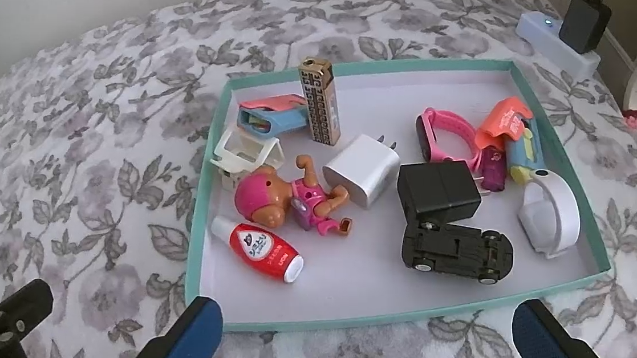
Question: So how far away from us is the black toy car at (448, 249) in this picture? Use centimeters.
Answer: around 22 cm

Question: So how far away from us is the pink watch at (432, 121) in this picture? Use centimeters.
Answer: around 29 cm

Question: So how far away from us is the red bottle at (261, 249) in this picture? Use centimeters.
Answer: around 22 cm

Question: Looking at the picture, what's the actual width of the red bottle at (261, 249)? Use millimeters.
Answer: around 26 mm

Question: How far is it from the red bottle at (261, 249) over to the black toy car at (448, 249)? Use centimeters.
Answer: around 12 cm

